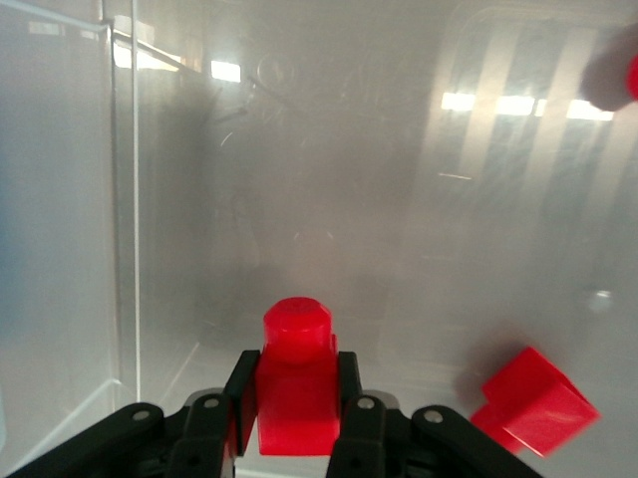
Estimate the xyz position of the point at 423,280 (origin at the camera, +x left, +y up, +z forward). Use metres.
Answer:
(-0.050, -0.018, 0.193)

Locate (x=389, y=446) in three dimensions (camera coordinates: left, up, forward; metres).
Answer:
(-0.018, -0.056, 0.106)

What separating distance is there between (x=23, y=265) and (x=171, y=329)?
0.279ft

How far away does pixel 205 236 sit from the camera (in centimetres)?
19.4

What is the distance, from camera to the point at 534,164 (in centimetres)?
17.4

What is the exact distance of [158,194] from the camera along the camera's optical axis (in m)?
0.190

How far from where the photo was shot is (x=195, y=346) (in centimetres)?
21.4

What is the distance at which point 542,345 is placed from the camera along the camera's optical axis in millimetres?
200

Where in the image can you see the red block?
[297, 378]

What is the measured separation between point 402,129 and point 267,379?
0.119 meters

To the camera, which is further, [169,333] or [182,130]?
[169,333]

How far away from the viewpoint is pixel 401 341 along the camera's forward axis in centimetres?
20.3

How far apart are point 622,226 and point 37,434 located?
0.348m

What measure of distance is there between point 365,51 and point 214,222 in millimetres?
105

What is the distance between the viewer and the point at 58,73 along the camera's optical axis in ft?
0.572

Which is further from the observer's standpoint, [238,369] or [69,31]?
[69,31]

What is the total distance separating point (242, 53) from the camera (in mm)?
168

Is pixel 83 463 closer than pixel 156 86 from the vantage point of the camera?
Yes
